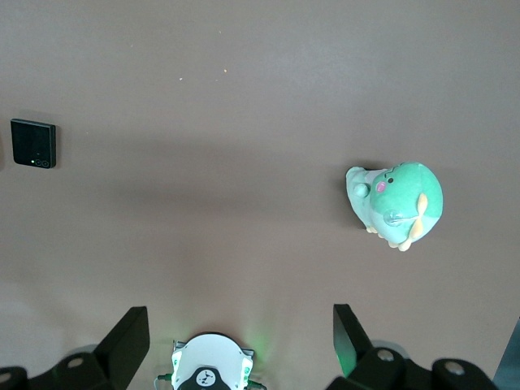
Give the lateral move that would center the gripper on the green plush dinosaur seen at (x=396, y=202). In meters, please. Right by 0.203 m
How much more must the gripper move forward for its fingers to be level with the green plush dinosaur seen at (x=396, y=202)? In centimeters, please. 28.2 cm
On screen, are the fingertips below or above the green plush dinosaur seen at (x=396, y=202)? Below
